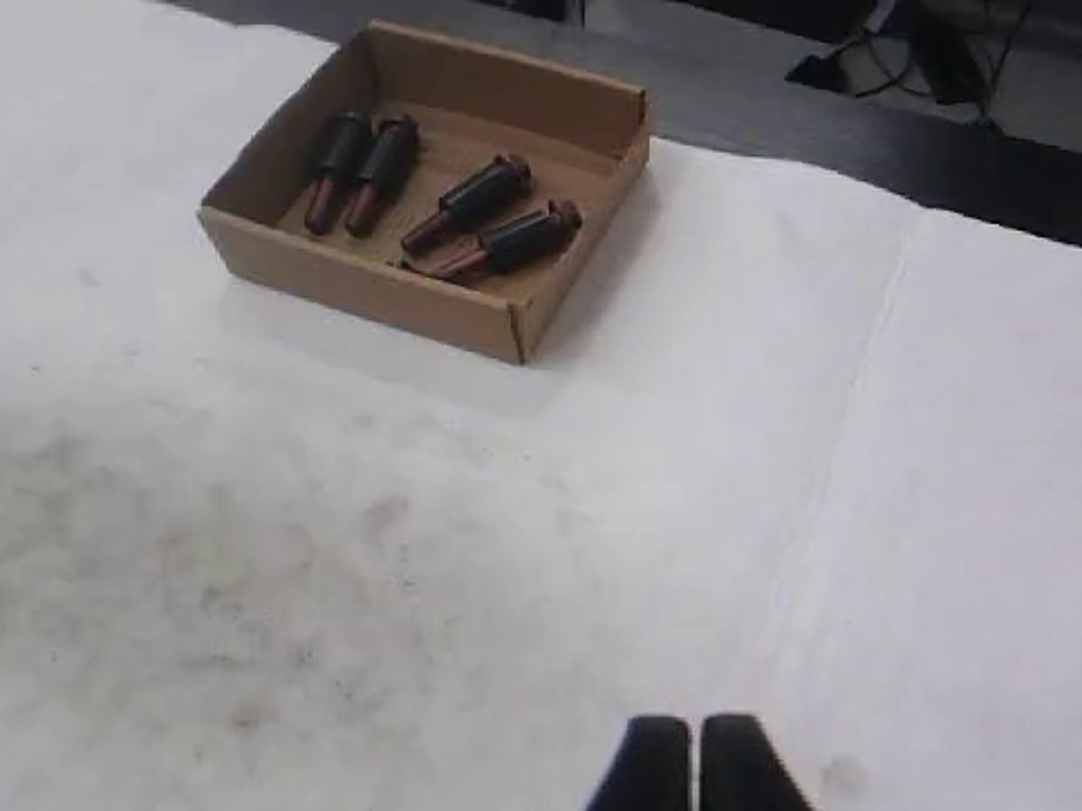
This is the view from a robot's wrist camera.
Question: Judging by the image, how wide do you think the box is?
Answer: 16.8 cm.

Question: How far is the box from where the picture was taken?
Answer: 48.0 cm.

